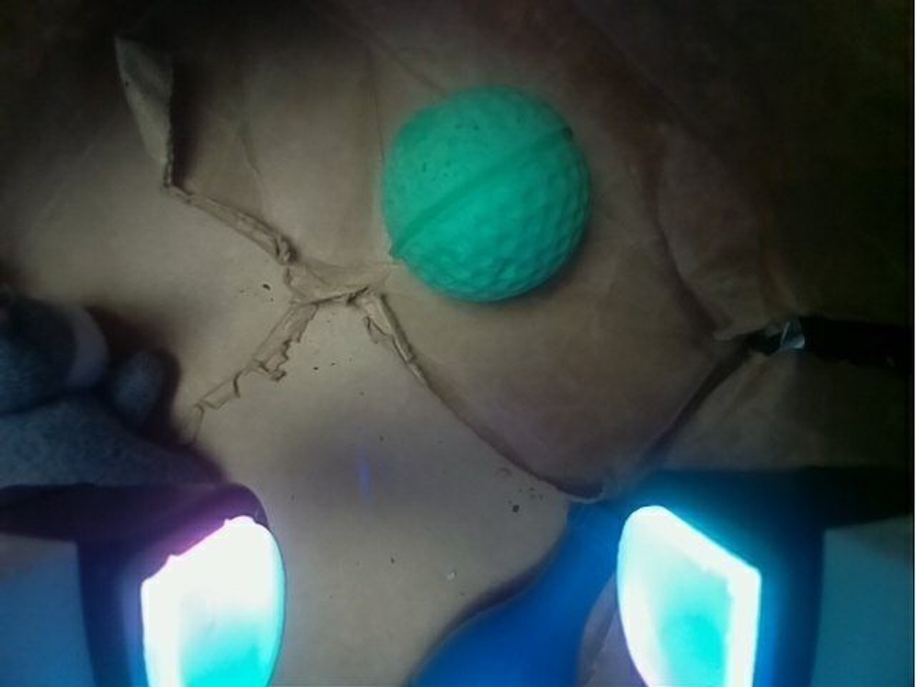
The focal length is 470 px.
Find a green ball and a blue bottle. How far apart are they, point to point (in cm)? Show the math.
Green ball: pixel (487, 193), depth ~ 8.1 cm
Blue bottle: pixel (558, 617), depth ~ 10.0 cm
Offset across the image ~ 8.7 cm
Depth offset = 10.0 - 8.1 = 1.9 cm
Total distance = sqrt(offset across the image**2 + depth offset**2) = sqrt(8.7**2 + 1.9**2) = 8.9 cm
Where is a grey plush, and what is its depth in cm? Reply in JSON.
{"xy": [57, 408], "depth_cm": 8.6}
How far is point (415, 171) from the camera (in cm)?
8.5
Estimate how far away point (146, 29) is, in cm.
10.2
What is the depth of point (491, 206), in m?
0.081
